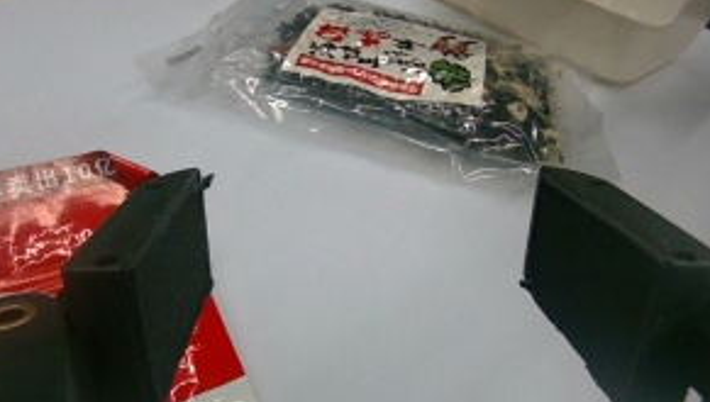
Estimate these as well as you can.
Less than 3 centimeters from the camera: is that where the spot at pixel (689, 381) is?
no
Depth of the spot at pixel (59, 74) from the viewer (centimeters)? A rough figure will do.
31 centimeters
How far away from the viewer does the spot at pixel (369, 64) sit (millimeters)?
336 millimeters
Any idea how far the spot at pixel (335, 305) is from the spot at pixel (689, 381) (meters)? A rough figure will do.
0.15 meters
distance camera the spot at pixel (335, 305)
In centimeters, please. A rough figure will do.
22 centimeters
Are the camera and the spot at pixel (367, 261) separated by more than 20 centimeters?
yes
